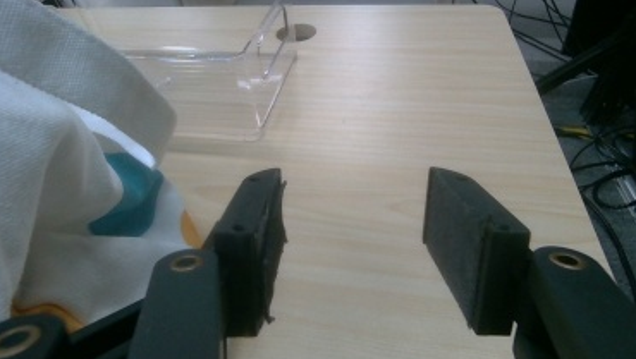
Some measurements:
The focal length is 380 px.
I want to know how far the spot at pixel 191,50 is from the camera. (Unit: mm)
Looks like 444 millimetres.
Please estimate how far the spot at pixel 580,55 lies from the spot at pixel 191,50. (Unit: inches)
Somewhere around 46.8 inches.
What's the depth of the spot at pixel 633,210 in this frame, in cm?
103.7 centimetres from the camera.
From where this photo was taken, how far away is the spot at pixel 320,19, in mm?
The spot at pixel 320,19 sits about 473 millimetres away.
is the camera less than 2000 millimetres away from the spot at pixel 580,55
Yes.
